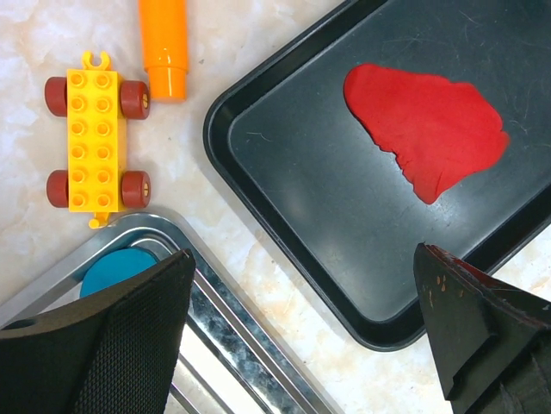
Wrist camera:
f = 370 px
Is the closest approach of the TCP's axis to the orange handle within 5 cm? no
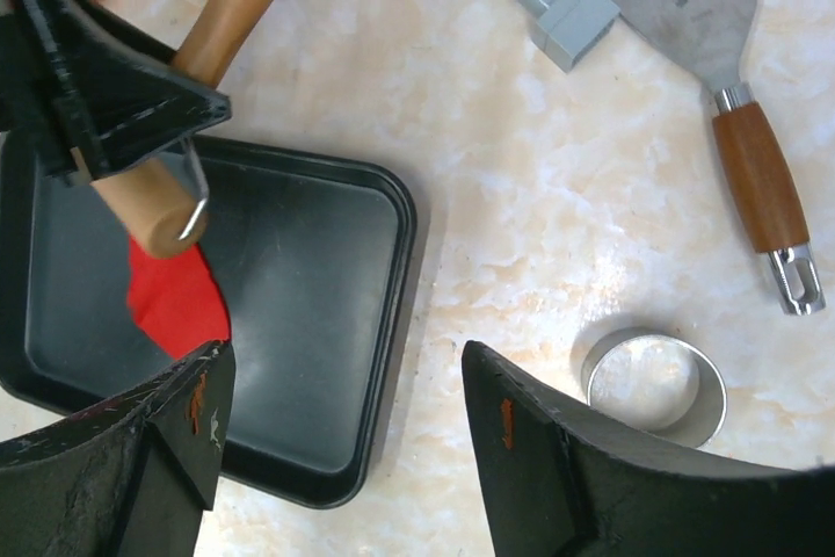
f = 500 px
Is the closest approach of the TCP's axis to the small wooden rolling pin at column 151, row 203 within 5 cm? no
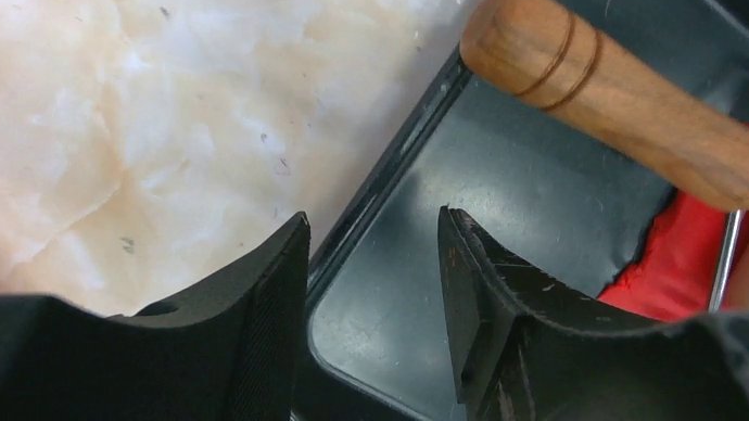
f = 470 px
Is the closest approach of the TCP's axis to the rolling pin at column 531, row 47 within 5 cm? no
